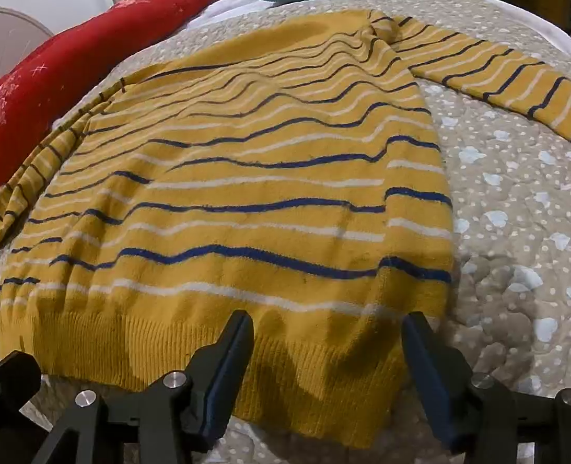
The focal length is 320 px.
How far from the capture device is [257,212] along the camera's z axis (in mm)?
175

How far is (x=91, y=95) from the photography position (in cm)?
52.7

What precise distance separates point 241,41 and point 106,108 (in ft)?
0.688

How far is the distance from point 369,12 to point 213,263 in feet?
1.314

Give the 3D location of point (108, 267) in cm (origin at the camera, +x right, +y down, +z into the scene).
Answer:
(-11.3, 2.2, 18.2)

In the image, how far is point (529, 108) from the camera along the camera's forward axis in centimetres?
18.4

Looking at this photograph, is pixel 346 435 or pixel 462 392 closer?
pixel 462 392

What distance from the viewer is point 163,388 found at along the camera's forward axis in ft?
0.237

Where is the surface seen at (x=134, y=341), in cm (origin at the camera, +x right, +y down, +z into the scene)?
(-7.9, 5.6, 14.6)

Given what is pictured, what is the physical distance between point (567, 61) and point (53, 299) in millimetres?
563

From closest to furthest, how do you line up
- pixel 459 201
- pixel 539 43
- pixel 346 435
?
pixel 346 435 < pixel 459 201 < pixel 539 43

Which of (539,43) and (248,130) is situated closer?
(248,130)

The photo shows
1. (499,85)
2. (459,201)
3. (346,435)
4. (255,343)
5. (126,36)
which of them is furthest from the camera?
(126,36)

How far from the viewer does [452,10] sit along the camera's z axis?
15.97 inches

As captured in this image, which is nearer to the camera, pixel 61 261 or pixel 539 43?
pixel 61 261

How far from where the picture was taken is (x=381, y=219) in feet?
0.509

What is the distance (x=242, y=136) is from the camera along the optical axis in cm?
24.1

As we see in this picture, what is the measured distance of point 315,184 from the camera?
0.593 feet

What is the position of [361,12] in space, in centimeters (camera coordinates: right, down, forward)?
(9.7, -31.1, 36.8)

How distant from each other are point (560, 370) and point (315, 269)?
131 millimetres

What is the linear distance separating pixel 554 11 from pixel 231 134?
8.860 feet

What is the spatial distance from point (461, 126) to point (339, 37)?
0.669 feet

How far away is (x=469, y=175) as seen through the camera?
171mm
